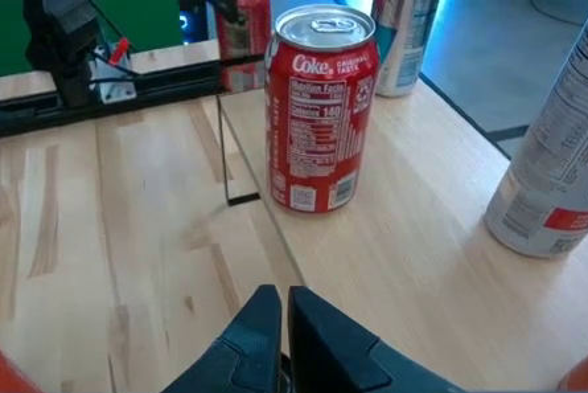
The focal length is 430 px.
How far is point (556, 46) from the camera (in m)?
2.42
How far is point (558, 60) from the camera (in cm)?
232.2
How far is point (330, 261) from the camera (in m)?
0.28
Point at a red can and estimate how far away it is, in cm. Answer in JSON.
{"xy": [323, 57], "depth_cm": 22.0}
